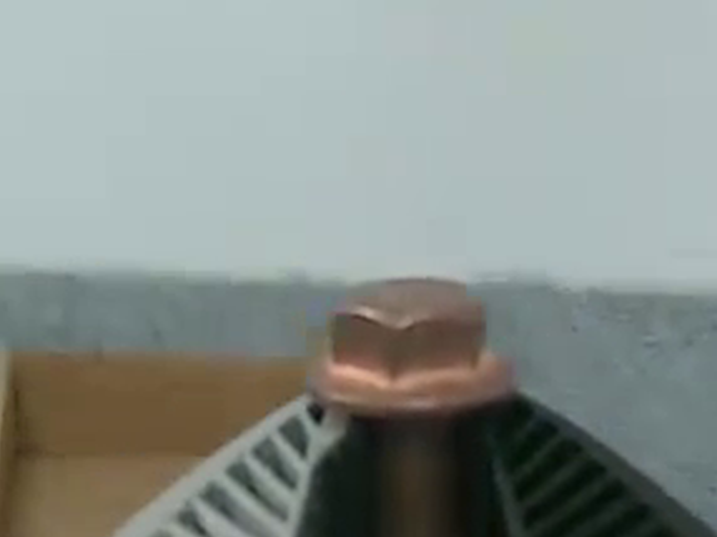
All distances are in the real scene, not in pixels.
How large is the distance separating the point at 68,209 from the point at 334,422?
1.434 ft

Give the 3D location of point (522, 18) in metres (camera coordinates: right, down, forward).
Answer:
(0.077, -0.118, 0.525)

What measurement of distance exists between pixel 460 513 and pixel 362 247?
0.459 metres

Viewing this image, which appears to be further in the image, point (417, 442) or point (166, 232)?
point (166, 232)

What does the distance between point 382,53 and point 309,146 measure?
0.056 meters

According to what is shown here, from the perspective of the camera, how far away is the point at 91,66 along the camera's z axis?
1.622ft

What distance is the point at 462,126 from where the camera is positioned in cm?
54.7

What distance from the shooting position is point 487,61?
0.532 m

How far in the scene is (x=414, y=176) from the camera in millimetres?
556

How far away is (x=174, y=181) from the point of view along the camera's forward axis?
53.0 centimetres

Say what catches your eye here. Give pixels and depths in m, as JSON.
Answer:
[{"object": "copper bolt", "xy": [409, 520], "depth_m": 0.113}]

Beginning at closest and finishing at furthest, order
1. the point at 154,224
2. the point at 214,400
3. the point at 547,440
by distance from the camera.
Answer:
the point at 547,440 → the point at 214,400 → the point at 154,224

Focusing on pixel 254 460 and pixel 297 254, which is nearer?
pixel 254 460

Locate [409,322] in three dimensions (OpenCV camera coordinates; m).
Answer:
(0.005, 0.005, 0.109)

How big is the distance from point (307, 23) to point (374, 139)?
0.220ft

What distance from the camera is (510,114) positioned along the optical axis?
54.9 cm

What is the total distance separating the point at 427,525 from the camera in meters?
0.112

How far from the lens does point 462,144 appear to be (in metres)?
0.553
